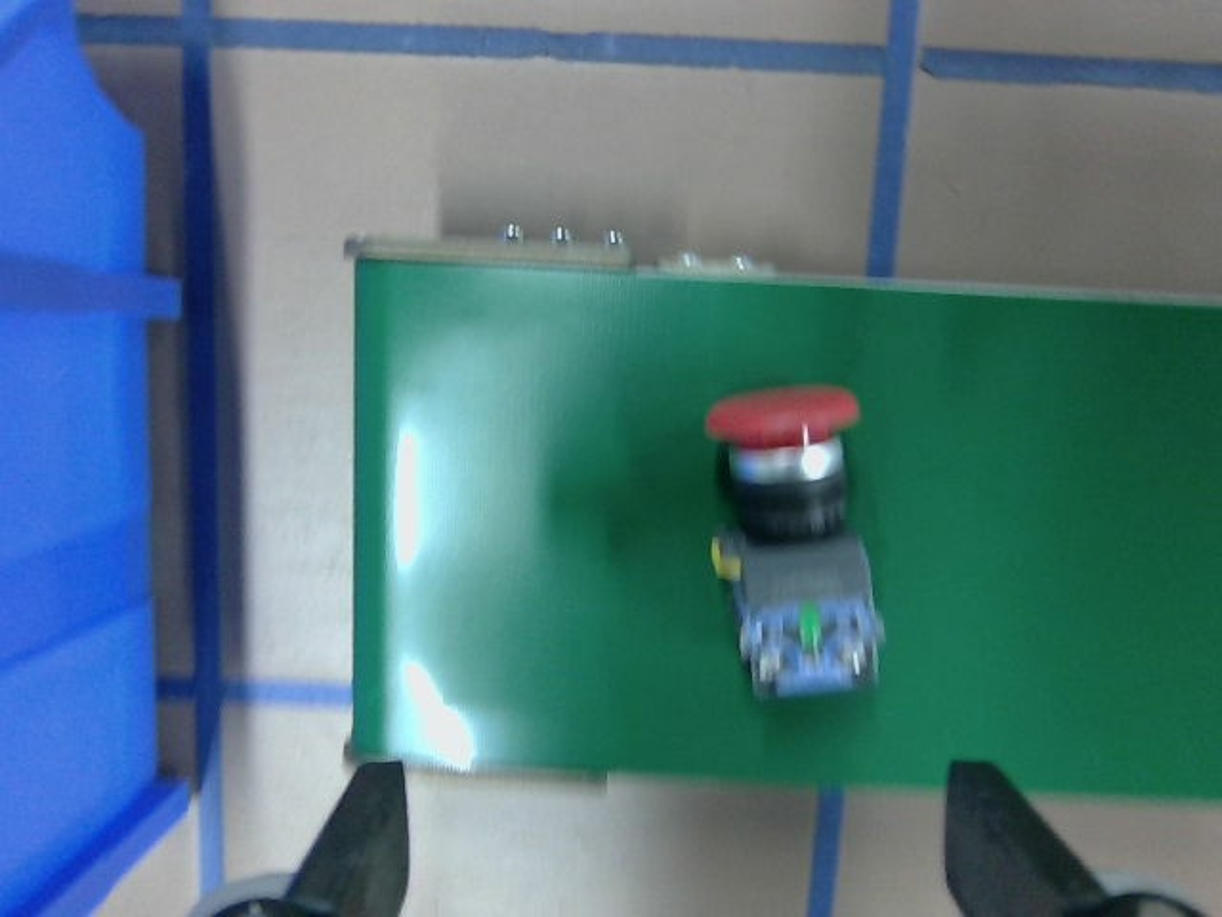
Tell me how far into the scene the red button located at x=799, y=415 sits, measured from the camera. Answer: roughly 24.0cm
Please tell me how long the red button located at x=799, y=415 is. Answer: roughly 4.2cm
